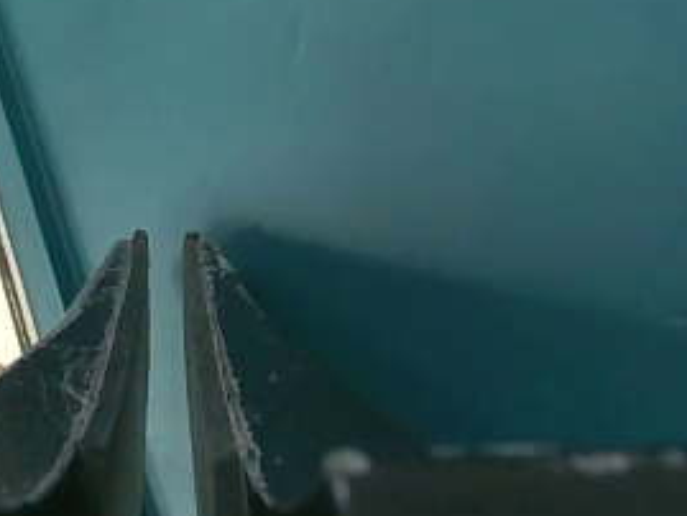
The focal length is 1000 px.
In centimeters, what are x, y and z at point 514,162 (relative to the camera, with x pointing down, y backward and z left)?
(-1.2, -13.1, -2.1)

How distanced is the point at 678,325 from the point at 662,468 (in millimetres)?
90

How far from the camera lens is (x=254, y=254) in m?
0.148

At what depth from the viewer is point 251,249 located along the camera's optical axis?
148 millimetres

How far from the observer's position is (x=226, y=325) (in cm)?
11.3

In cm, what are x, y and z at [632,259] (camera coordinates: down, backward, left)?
(0.0, -12.5, -3.3)

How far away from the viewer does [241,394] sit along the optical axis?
0.316 ft

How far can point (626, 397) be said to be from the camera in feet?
0.411

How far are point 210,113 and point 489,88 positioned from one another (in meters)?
0.043

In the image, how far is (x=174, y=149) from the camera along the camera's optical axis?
0.505ft

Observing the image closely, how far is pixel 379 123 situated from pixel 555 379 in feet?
0.130

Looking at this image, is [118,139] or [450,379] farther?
[118,139]

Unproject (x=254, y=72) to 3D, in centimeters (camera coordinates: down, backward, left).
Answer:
(-2.8, -14.7, 1.3)

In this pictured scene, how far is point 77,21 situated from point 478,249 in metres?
0.079

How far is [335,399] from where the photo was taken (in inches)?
3.61

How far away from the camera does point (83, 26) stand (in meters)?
0.162

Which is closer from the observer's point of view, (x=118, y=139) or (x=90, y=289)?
(x=90, y=289)

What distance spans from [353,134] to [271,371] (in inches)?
1.86

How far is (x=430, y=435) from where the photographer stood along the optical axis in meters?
0.083
